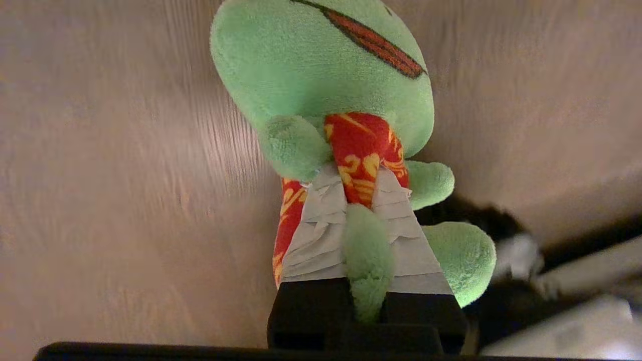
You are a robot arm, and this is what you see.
<question>Tell me the distance between the spot at pixel (439, 97) and the frog at (311, 65).</question>
<answer>approximately 21.3 inches</answer>
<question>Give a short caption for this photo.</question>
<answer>Green plush toy in a gripper</answer>
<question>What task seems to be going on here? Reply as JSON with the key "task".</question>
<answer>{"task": "grasping a soft toy"}</answer>
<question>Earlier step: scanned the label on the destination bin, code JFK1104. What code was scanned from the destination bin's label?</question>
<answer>The code scanned from the bin's label was JFK1104.</answer>
<question>Find the distance between the frog at (311, 65) and the camera.</question>
<answer>approximately 4.9 inches</answer>
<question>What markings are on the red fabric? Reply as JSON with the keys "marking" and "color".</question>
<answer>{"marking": "irregular printed shapes", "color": "yellow"}</answer>
